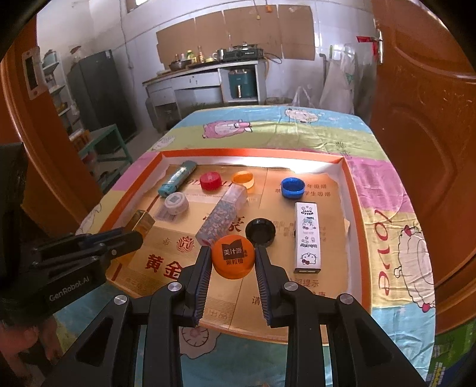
In the real world, how wide is the red cap at pixel (210, 180)? No need to be exact.
3 cm
What depth does the camera see the orange bottle cap at pixel (232, 253) at? No need to be exact.
12 cm
Ranking the black cap at pixel (260, 231) and the red cap at pixel (210, 180) by distance from the camera, which comes out farther?
The red cap
Give me the range from the camera to the blue cap at pixel (293, 187). No need to be exact.
22 cm
